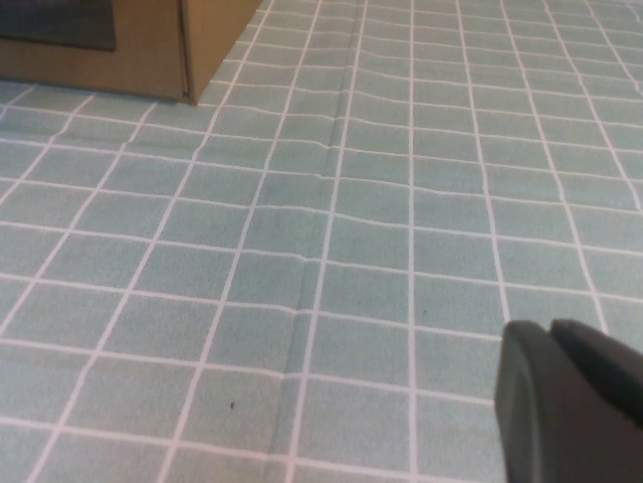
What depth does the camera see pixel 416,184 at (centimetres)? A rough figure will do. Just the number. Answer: 40
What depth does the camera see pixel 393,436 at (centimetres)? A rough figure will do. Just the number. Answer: 26
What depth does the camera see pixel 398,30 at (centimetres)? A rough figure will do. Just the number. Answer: 59
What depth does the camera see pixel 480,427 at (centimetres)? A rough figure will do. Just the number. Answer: 26
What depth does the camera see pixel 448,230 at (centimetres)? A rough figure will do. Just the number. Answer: 36
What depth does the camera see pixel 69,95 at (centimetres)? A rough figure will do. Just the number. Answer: 46
